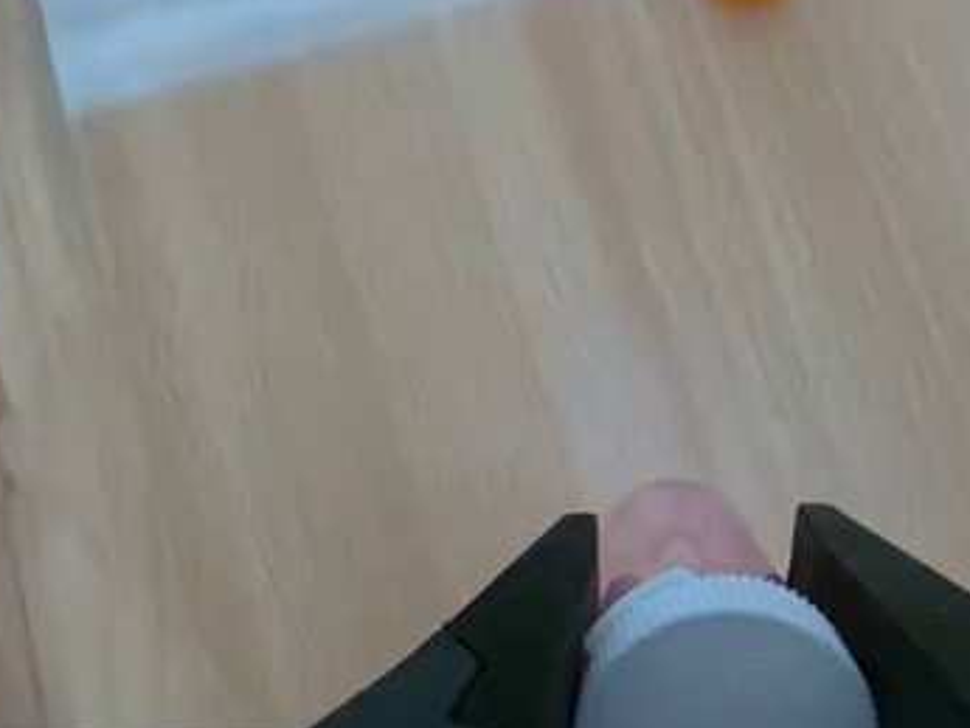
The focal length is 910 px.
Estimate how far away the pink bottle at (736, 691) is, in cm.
7.4
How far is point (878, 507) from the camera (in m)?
0.165
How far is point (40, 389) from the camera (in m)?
0.315
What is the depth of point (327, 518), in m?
0.161
